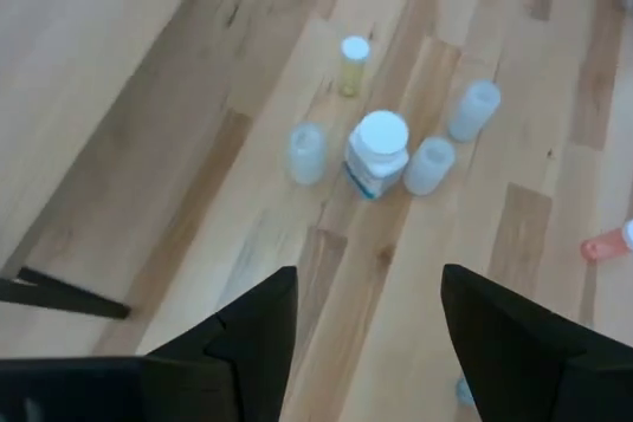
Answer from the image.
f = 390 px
### Suppose a detector swapped the horizontal pixel positions of the white labelled bottle at 479,102 and the small yellow bottle at 356,49, with x growing rightward. Would the x-value it gives the white labelled bottle at 479,102 be too large or too small?
Too small.

### Which direction should the white medicine bottle at 376,157 be nudged, left or right, to bring it sideways toward the white labelled bottle at 479,102 in the picture?
Right.

